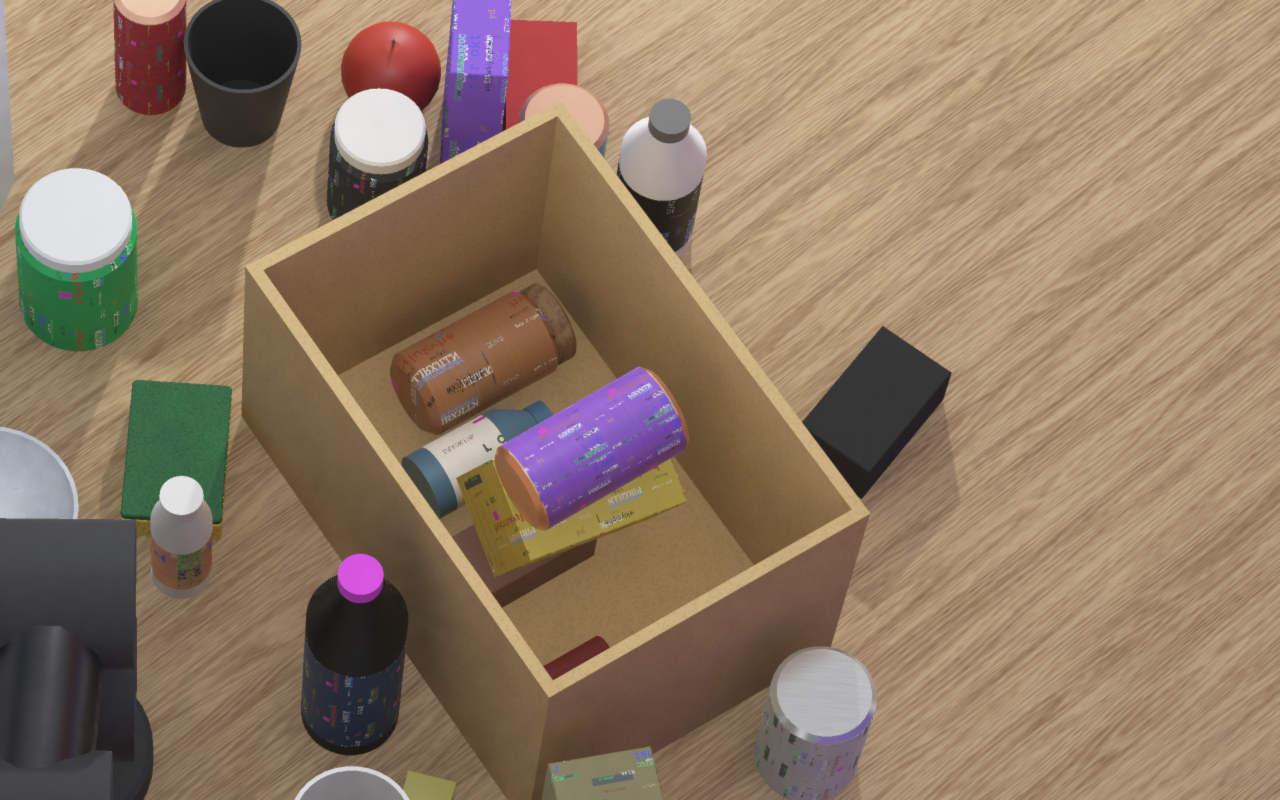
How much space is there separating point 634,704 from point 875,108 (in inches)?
23.83

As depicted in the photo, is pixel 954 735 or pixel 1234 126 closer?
pixel 954 735

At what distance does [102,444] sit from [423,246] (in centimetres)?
27.8

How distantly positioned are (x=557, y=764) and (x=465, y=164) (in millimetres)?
442

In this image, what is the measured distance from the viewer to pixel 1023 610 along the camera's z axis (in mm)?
3310

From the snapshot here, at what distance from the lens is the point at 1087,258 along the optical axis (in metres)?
3.46

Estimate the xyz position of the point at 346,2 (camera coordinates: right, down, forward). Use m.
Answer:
(-0.225, -0.304, 3.504)

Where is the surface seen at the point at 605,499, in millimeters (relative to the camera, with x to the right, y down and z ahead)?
(-24, 69, 3189)

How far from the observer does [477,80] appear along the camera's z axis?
3.28 metres

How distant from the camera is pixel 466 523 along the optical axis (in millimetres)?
3300

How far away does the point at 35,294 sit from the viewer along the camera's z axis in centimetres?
328.0

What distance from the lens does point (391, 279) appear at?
3.27 m

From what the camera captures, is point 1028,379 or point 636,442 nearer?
point 636,442

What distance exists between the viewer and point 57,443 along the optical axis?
3304 millimetres

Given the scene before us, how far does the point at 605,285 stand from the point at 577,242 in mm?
38

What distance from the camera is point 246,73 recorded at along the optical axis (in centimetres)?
345.2

